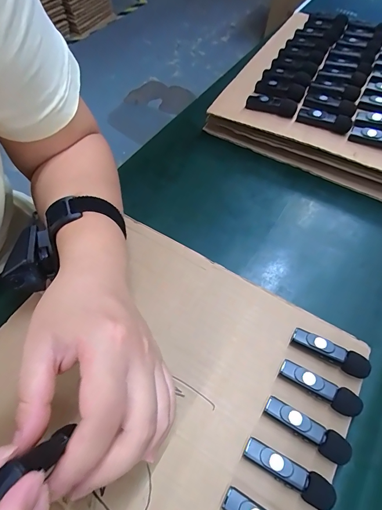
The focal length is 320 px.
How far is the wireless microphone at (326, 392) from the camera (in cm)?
26.6
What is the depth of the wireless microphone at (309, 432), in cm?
24.9
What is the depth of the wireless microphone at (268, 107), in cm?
41.8
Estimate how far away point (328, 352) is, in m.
0.275
